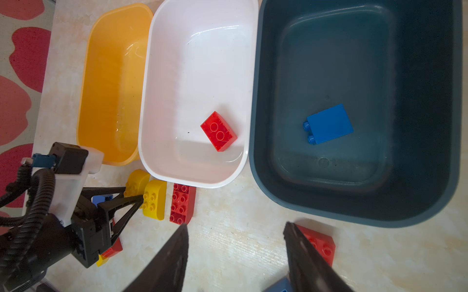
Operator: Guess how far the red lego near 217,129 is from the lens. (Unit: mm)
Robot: about 241 millimetres
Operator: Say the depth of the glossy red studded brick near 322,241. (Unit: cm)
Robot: about 19.1 centimetres
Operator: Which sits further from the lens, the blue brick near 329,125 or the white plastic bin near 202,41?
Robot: the white plastic bin
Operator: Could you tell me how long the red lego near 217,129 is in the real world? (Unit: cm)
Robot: about 5.1 centimetres
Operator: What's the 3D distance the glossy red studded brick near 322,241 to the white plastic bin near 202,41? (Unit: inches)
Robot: about 12.9 inches
